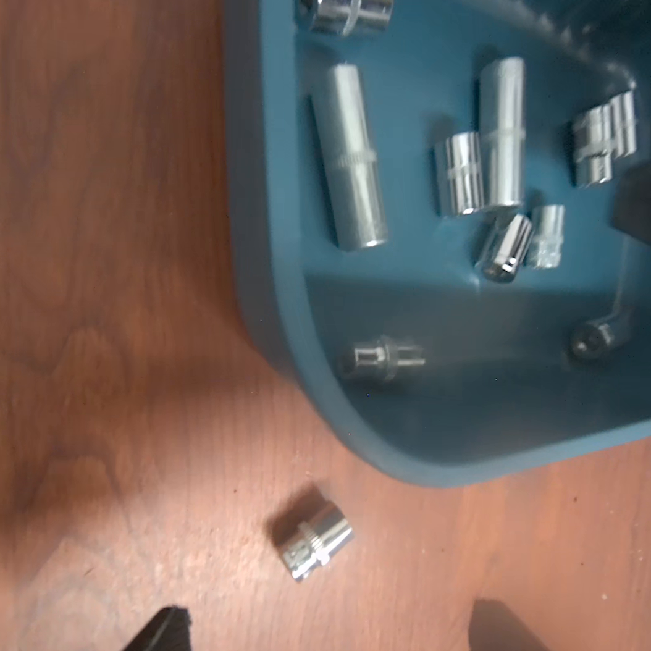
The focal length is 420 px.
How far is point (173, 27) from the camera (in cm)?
11.3
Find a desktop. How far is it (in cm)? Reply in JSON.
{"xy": [8, 322], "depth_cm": 10.5}
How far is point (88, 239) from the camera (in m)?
0.111
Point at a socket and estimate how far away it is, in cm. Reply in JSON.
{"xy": [314, 538], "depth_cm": 14.3}
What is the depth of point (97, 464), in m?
0.119
